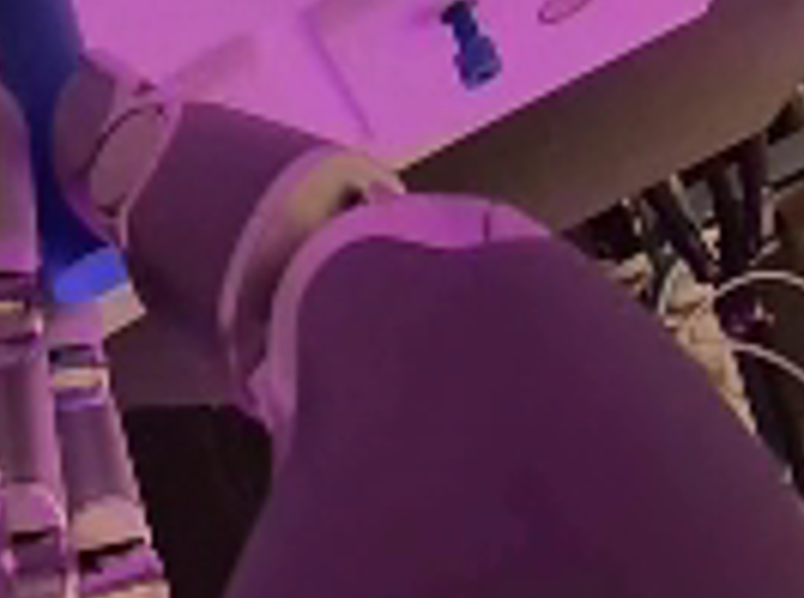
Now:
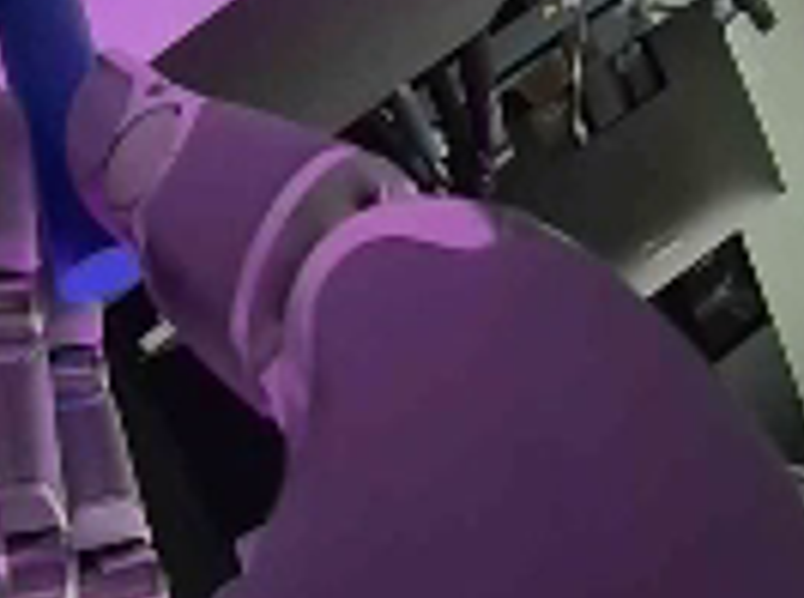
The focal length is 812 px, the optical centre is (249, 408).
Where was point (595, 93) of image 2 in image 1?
out of view
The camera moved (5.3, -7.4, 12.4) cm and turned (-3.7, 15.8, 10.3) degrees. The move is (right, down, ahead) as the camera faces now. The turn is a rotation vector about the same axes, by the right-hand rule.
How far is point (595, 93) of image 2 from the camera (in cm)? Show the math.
Same point in image 1: out of view, so can't triangulate
Depth ≈ 137.0 cm
